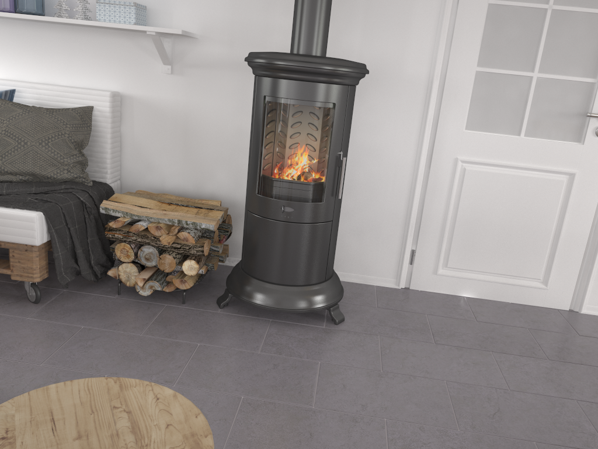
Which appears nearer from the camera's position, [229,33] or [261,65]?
[261,65]

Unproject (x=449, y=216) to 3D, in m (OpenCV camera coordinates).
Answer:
(0.81, -0.04, 2.81)

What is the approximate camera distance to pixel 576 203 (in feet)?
8.91

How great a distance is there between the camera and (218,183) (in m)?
2.90

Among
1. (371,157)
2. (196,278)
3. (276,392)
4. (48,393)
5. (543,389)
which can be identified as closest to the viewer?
(48,393)

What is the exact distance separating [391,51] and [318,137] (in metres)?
0.76

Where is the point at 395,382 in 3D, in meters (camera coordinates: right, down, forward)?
(0.37, 0.61, 2.02)

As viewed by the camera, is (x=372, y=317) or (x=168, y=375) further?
(x=372, y=317)

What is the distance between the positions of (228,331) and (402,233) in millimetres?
1142

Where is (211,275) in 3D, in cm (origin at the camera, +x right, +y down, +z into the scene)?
(-48, 28, 286)

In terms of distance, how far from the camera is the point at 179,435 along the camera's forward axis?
933 millimetres

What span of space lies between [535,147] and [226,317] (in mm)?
1778

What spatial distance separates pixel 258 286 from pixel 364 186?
33.4 inches

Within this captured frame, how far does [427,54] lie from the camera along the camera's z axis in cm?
260

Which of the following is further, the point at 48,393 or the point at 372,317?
the point at 372,317

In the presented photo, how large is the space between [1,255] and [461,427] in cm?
248

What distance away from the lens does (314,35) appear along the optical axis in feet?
7.26

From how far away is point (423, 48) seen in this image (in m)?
2.59

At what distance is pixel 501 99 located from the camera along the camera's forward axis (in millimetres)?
2638

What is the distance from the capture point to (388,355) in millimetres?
2211

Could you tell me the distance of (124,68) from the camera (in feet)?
9.15

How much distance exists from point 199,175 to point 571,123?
1.98 metres

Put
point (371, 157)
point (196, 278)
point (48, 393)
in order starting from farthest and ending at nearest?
point (371, 157)
point (196, 278)
point (48, 393)
